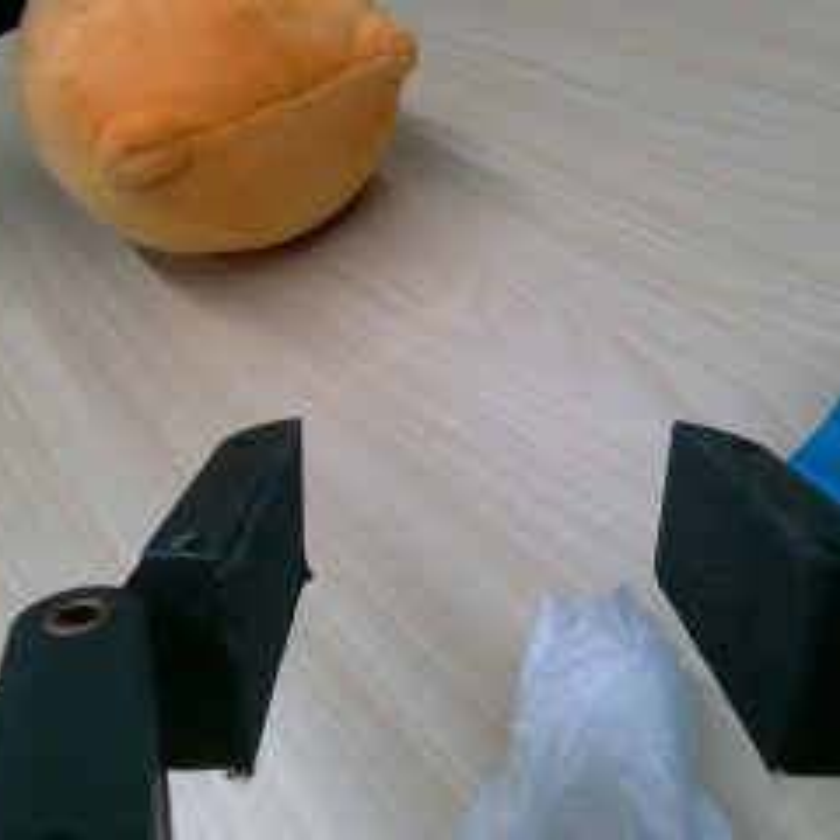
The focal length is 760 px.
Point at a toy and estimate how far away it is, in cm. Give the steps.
Location: (211, 106)
Edge pixels: (29, 126), (390, 126)
Apparent size = 390 - 29 = 361 px
Real size: about 11.8 cm
Depth = focal length * real size / apparent size = 760 * 11.8 / 361 = 24.8 cm
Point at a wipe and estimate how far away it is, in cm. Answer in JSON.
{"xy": [596, 778], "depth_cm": 12.7}
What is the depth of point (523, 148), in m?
0.31
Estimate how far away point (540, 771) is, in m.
0.14
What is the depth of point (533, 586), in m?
0.18
